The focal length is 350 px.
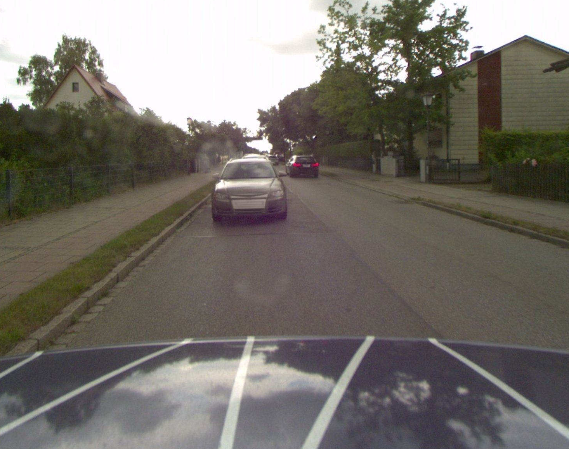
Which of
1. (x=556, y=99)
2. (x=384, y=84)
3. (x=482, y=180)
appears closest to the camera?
(x=482, y=180)

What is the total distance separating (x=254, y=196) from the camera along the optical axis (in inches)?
295

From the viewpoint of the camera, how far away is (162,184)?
57.4 ft

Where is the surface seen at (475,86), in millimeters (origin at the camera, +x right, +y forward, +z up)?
(12234, 22930, 9012)

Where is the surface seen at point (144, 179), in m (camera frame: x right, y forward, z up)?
(-6.54, 15.67, 2.07)

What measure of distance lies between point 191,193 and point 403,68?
18.8 meters

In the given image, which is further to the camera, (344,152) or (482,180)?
(344,152)

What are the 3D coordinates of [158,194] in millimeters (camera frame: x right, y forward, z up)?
(-5001, 13432, 1169)

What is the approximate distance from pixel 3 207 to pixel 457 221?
10.0m

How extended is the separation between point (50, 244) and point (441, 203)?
415 inches

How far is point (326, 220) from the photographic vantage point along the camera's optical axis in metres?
8.92

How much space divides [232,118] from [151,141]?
47419mm

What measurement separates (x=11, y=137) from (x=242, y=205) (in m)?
6.70

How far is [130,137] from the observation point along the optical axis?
15.5 metres

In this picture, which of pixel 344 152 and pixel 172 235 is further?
pixel 344 152

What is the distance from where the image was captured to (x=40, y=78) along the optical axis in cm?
3837

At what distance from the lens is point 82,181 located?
10036 millimetres

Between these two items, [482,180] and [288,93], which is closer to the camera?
[482,180]

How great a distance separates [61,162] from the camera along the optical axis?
889 cm

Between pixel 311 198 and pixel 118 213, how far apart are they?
21.7ft

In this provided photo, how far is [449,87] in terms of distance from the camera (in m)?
20.9

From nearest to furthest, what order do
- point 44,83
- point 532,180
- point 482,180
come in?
1. point 532,180
2. point 482,180
3. point 44,83

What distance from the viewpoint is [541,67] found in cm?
2288
